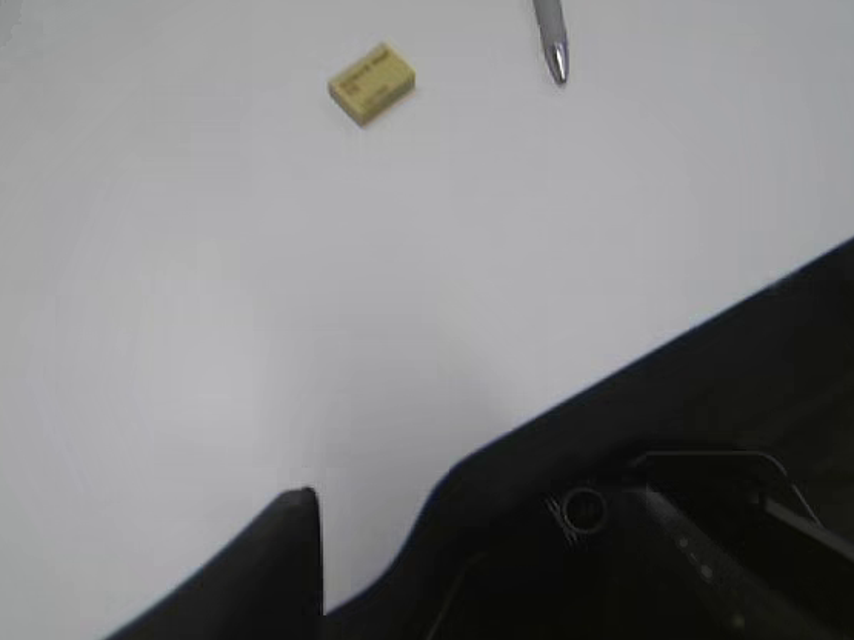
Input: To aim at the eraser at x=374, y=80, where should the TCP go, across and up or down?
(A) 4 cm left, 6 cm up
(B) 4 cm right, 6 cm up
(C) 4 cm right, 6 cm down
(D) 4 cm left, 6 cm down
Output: (A) 4 cm left, 6 cm up
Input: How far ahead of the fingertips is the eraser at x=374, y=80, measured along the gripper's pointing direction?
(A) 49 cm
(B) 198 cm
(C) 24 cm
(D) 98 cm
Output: (C) 24 cm
